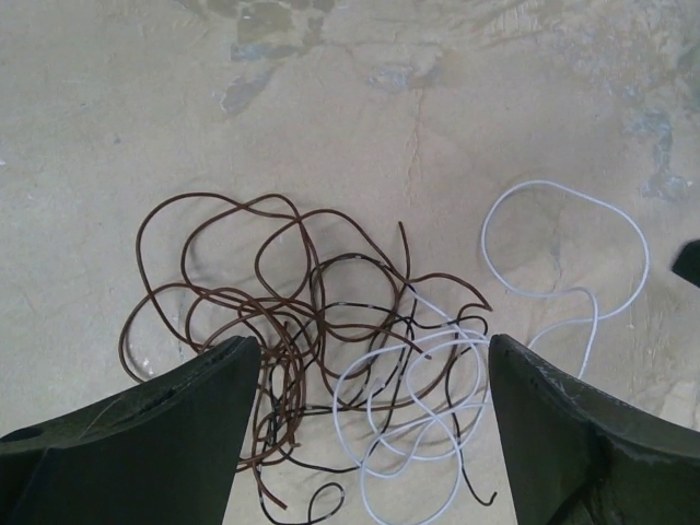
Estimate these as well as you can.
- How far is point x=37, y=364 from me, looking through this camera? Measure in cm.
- Approximately 23.2 centimetres.
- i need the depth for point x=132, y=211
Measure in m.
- Approximately 0.238 metres.
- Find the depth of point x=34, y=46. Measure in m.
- About 0.237 metres.
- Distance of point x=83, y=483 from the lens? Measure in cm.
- Looks like 6.8 centimetres.
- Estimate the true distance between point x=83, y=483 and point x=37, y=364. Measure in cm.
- Just about 19.7 centimetres.
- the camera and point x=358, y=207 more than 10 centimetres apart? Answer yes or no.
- yes
